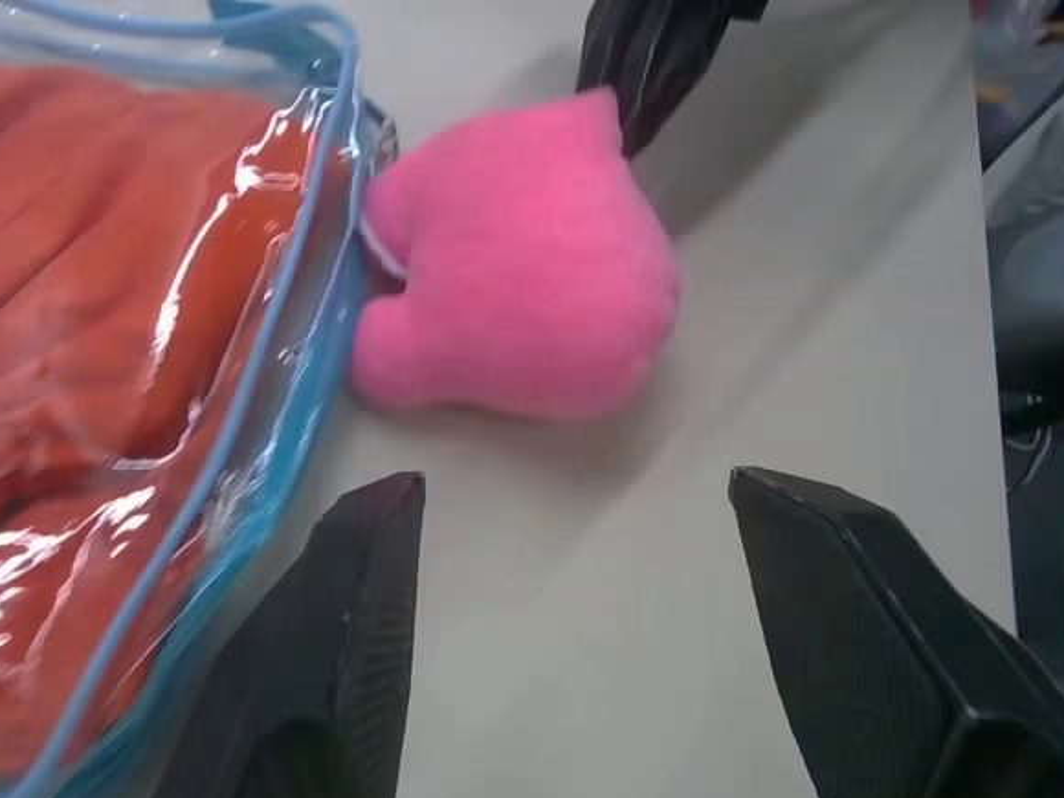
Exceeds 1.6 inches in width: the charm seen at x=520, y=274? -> yes
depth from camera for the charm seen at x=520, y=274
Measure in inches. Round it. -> approx. 7 inches
